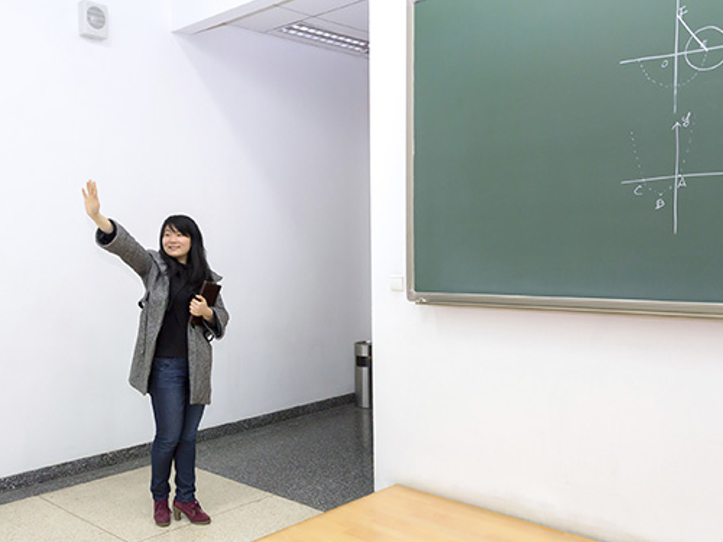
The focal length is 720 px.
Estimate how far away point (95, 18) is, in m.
4.05
